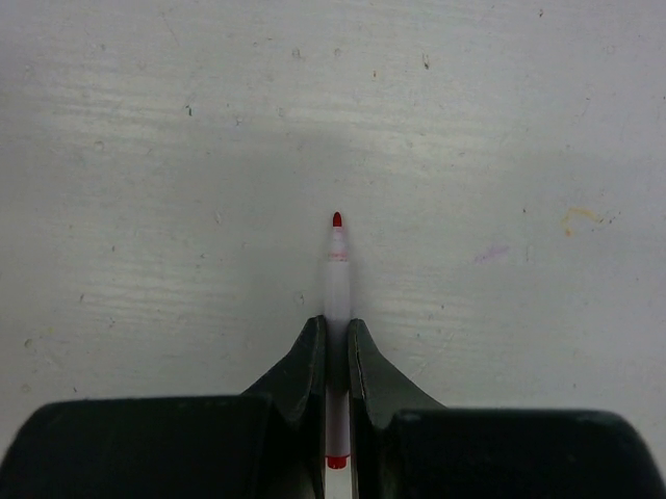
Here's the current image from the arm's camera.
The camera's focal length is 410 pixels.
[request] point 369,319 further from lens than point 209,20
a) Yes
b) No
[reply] a
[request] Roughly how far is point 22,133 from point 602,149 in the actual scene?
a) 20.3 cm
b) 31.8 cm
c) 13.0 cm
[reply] a
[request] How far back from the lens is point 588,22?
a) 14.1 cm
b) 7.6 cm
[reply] a
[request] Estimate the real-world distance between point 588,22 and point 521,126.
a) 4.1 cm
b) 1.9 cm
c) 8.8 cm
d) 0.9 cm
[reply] a
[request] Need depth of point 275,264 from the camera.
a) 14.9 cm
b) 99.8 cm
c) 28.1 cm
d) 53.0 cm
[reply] a
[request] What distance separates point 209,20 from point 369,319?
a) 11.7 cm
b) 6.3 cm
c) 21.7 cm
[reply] a
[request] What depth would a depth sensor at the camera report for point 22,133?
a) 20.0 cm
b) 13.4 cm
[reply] b
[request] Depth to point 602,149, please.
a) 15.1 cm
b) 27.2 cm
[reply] a
